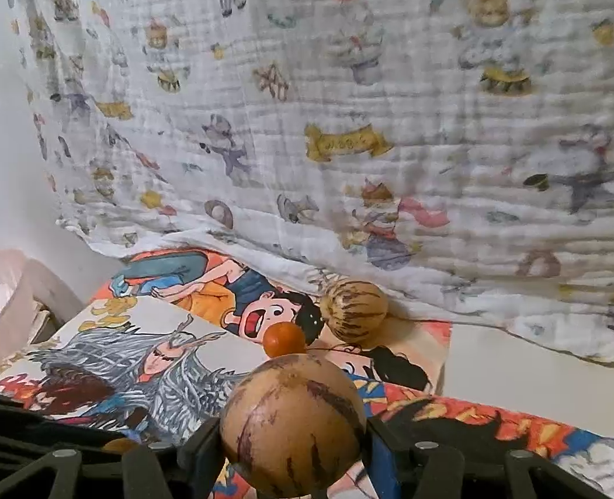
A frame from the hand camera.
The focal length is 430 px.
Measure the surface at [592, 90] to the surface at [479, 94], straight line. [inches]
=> About 3.2 inches
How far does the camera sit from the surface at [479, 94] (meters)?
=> About 0.278 meters
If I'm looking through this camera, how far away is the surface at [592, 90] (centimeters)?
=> About 23.3 centimeters
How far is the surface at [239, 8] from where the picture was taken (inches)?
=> About 13.2 inches
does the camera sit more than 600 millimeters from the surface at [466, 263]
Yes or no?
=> No
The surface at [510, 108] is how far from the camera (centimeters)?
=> About 27.1 centimeters
